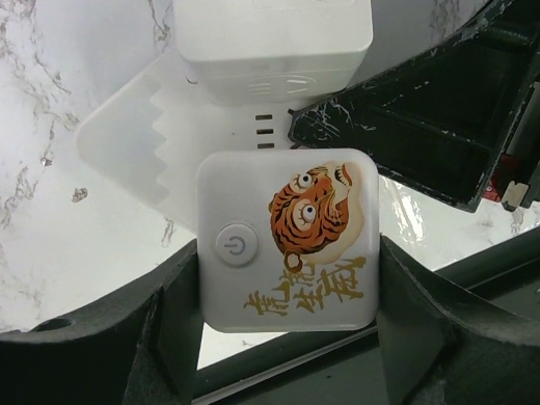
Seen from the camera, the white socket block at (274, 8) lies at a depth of 0.136 m.
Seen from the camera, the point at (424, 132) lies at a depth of 0.152 m.
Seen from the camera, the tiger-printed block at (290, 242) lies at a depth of 0.125 m.
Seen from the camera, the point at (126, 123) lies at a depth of 0.228 m.
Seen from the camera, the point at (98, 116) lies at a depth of 0.227 m.
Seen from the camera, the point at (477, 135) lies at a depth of 0.142 m.
